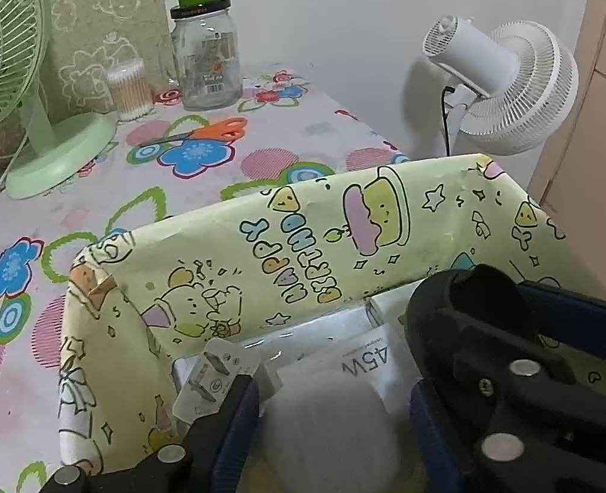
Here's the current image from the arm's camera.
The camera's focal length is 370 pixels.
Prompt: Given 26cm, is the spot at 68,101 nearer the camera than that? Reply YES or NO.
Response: NO

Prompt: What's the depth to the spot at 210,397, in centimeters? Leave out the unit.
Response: 13.2

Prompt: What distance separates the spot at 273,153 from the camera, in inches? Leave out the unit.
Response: 13.6

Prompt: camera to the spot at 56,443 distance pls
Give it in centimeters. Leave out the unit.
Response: 16.3

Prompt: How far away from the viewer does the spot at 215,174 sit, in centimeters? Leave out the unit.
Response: 32.9

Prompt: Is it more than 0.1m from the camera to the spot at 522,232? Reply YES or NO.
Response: YES

